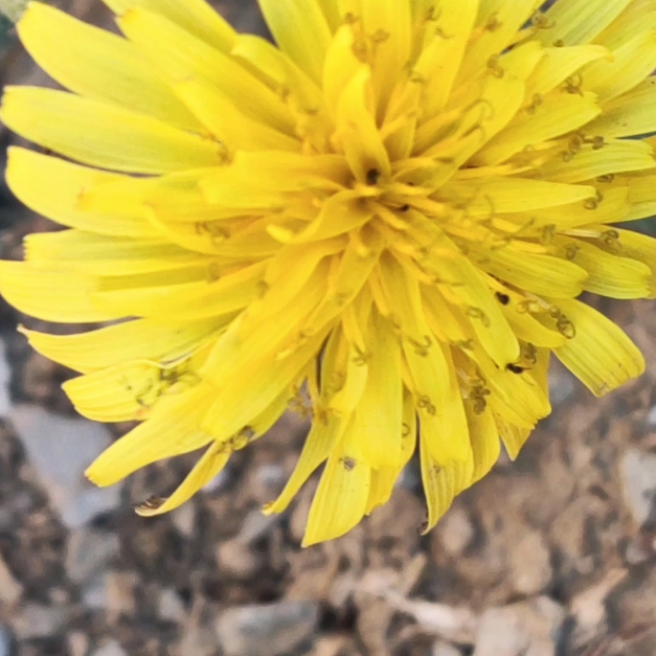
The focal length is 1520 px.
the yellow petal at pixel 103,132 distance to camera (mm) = 83
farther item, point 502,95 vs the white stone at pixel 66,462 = white stone at pixel 66,462
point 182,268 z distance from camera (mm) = 84
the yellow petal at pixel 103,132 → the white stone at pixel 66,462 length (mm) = 38
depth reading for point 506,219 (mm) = 84
